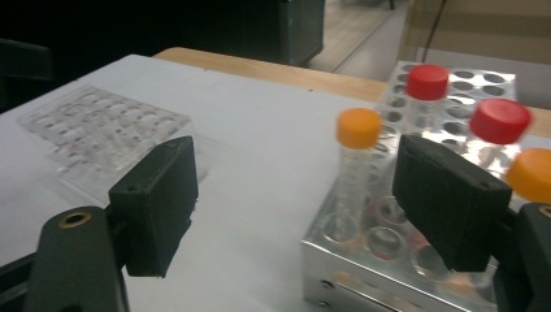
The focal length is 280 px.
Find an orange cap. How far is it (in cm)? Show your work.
Position in the image: (359, 129)
Edge pixels: (338, 126), (380, 130)
Size in the image = √((380 − 338)² + (130 − 126)²) = 42 px
Physical size ≈ 1.9 cm
Distance = focal length × physical size / size in the image = 280 × 1.9 / 42 = 12.7 cm
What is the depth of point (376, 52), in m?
2.166
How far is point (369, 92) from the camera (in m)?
0.436
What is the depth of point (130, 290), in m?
0.209
